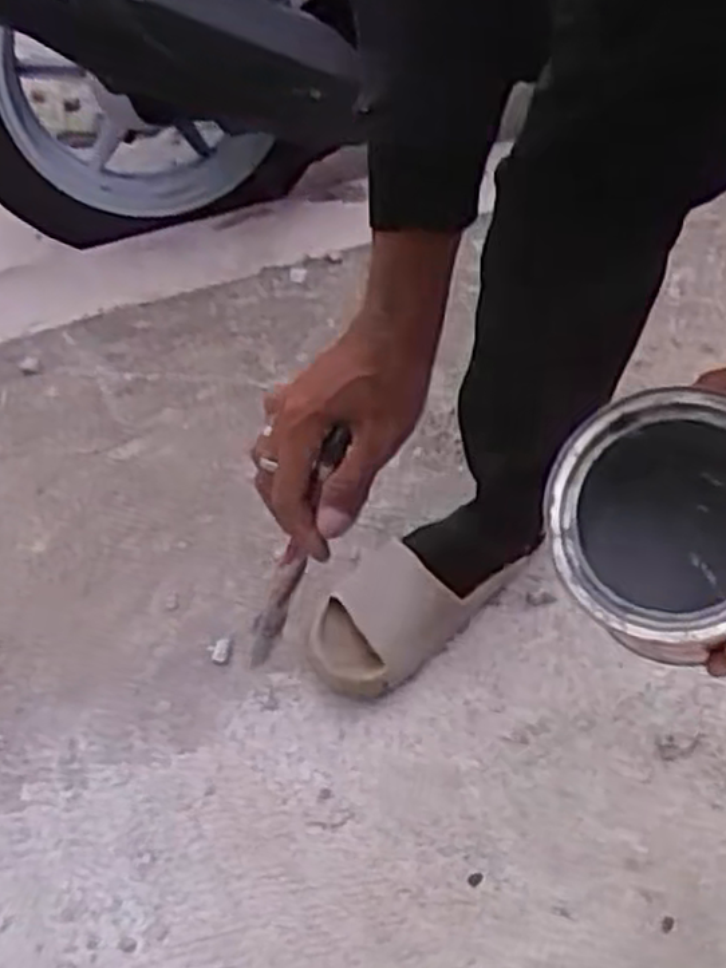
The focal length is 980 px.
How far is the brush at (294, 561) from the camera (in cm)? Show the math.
Edges: (344, 426), (253, 668)
Actual size parallel to the image plane ~ 16.0 cm
Size in pixels = sqrt((344 - 253)**2 + (668 - 426)**2) = 259 px
Distance from the camera = focal length * actual size / size in pixels = 980 * 16.0 / 259 = 60.5 cm
